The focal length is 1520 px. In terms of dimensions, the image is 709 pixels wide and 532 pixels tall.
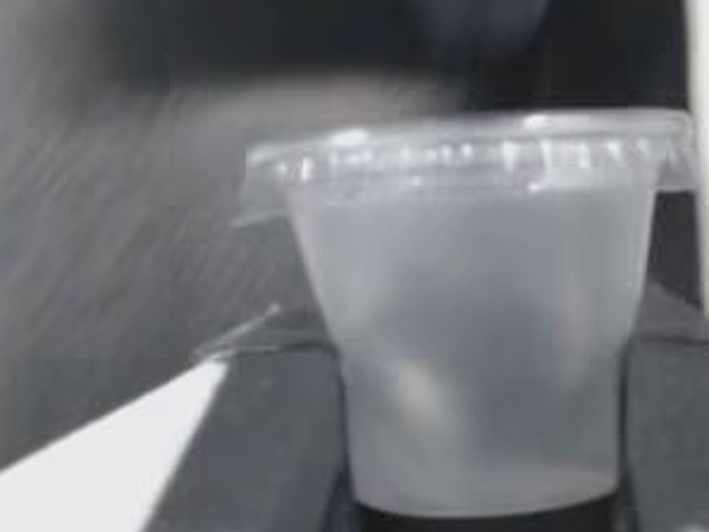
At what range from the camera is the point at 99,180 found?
0.579ft

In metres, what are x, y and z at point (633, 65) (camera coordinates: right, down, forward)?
(0.031, -0.022, 0.169)

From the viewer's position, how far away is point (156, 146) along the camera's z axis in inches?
6.94

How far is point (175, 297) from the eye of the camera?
171 mm

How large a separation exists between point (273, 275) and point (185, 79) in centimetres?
2.6

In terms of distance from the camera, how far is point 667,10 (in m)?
0.170

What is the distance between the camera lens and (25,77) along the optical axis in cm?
18.1

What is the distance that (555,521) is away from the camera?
0.158 m

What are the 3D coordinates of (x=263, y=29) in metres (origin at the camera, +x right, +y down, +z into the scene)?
(-0.010, -0.027, 0.178)

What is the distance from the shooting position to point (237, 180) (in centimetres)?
17.3

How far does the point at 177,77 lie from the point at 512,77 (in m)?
0.038

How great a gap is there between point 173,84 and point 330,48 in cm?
1.9

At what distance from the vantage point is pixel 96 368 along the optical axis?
17.0 centimetres

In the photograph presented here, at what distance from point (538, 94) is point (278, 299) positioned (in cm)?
3.7

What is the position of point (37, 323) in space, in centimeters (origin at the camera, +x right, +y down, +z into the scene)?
(-3.5, 0.6, 17.3)

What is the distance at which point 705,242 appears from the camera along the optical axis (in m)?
0.162
